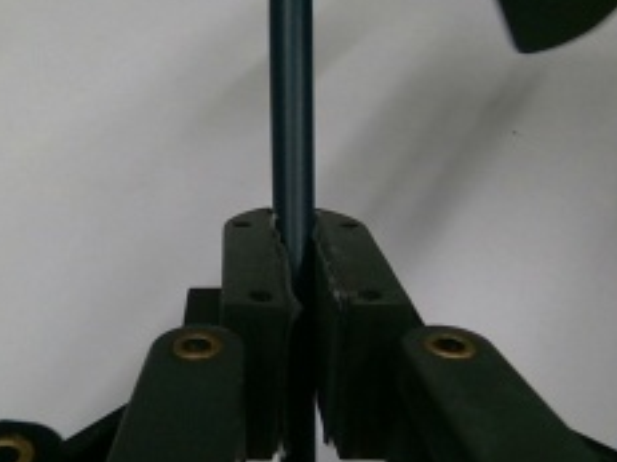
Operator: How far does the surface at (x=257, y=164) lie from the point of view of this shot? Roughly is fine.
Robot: 20 cm
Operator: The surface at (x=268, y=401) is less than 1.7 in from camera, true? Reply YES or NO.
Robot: NO
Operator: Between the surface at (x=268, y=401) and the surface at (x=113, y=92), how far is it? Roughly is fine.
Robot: 17 cm
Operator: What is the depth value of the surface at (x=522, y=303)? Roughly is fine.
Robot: 18 cm
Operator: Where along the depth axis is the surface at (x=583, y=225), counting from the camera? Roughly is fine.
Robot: 20 cm
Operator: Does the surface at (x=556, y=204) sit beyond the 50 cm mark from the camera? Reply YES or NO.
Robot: NO
